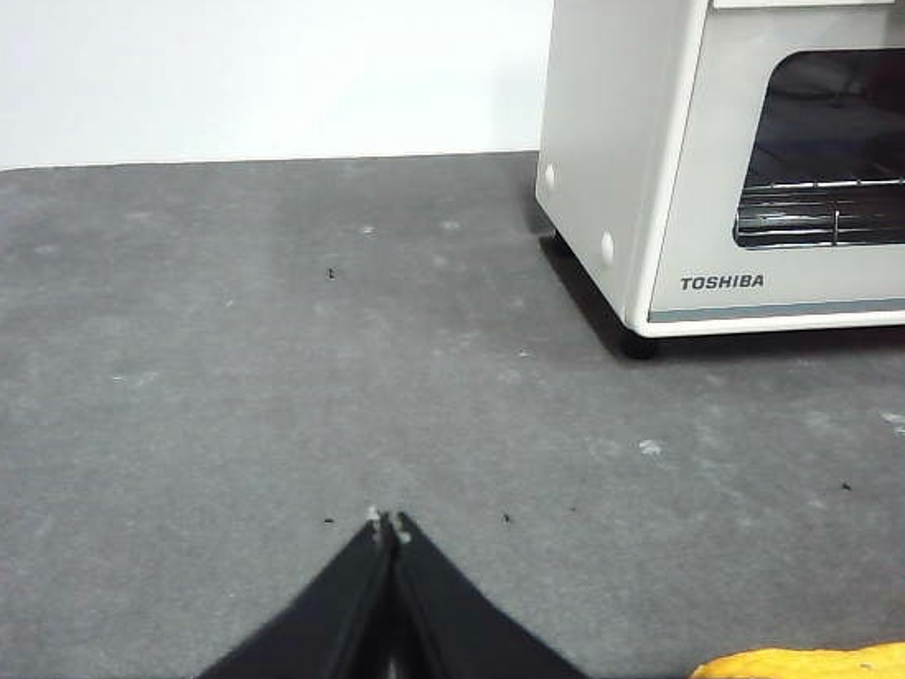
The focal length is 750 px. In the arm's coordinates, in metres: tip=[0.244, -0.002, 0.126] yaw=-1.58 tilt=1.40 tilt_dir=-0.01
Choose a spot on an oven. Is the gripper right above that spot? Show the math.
Oven: pixel (726, 154)
Spot straight below the gripper: below the picture
Offset right in the picture ≈ 0.147 m
Offset up in the picture ≈ 0.242 m
Picture right, in the arm's axes = (cos(yaw), sin(yaw)) = (cos(-1.58), sin(-1.58)) = (-0.009, -1.000)
Picture up, in the arm's axes = (-sin(yaw), cos(yaw)) = (1.000, -0.009)
Move = offset right × picture right + offset up × picture up = 0.147 × (-0.009, -1.000) + 0.242 × (1.000, -0.009) = (0.241, -0.149) m
New position = tip + move = (0.244, -0.002) + (0.241, -0.149) = (0.485, -0.151) m
Length of the move = √(0.241² + (-0.149)²) = 0.283 m
Lined up (within 0.02 m)? 0.283 ≥ 0.02, so no
